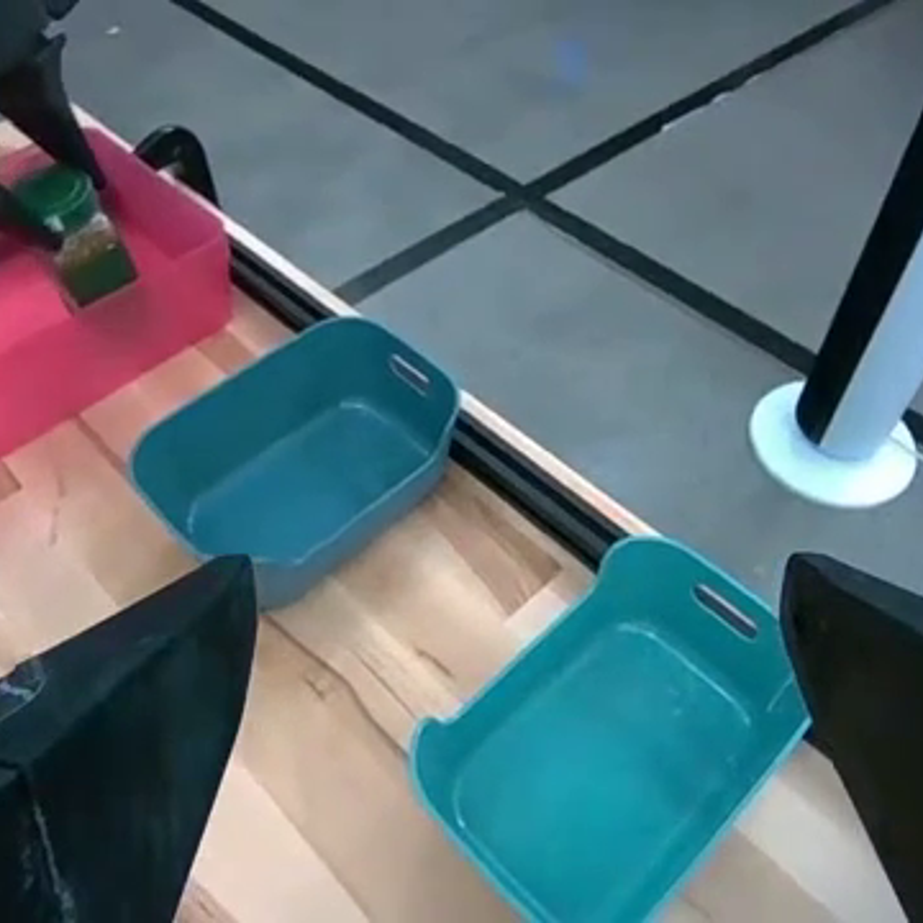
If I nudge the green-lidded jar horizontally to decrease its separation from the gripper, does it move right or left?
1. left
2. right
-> 2
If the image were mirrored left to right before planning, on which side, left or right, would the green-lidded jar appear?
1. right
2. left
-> 1
